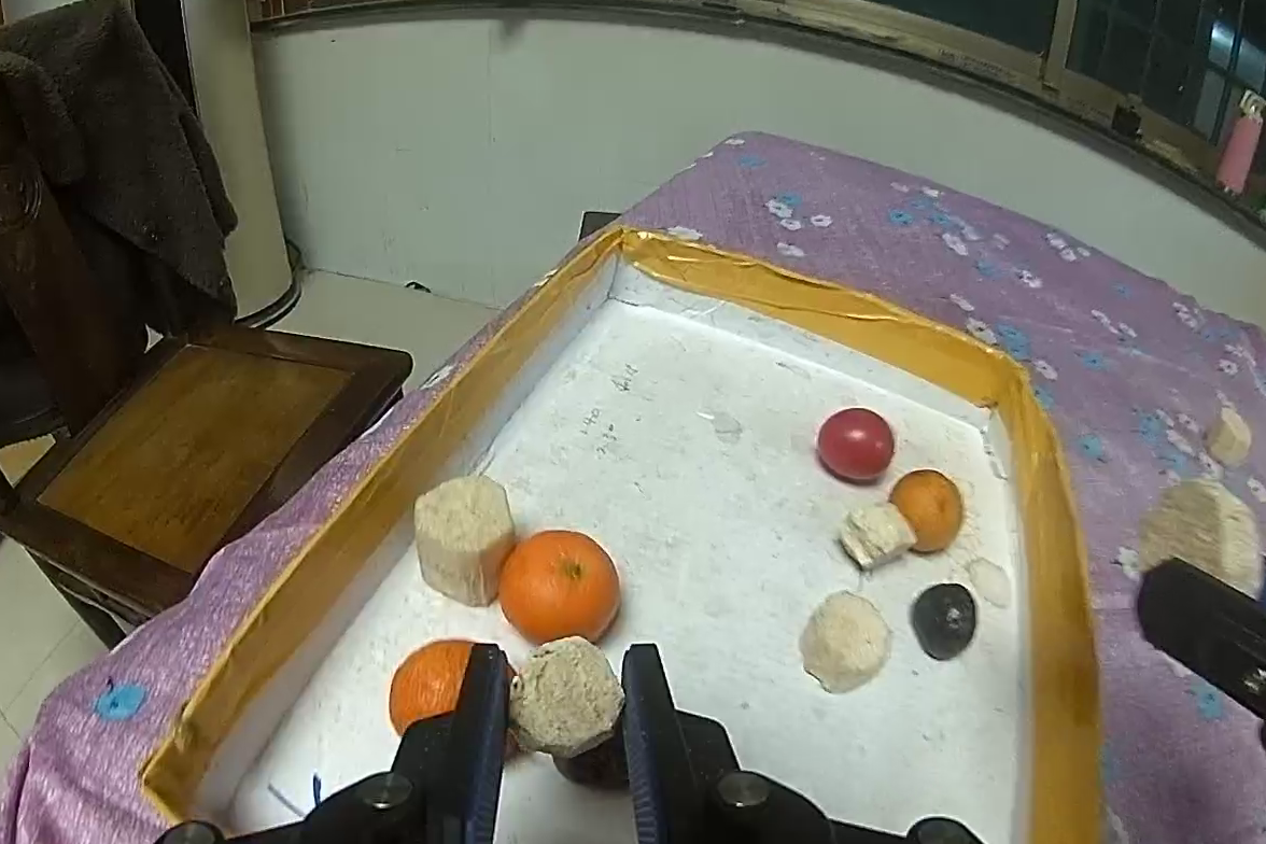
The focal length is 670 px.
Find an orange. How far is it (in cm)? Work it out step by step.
Pixel: (556, 581)
Opposite edges: (498, 589), (618, 583)
Span in pixels = sqrt((618 - 498)**2 + (589 - 583)**2) = 120 px
Physical span ~ 3.3 cm
Depth = focal length * physical span / span in pixels = 670 * 3.3 / 120 = 18.4 cm
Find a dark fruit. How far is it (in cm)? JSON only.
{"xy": [944, 616], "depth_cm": 18.9}
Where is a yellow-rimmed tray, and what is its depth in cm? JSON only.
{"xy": [651, 402], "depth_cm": 27.5}
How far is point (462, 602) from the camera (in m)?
0.20
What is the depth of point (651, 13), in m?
1.06
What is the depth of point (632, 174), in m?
1.33
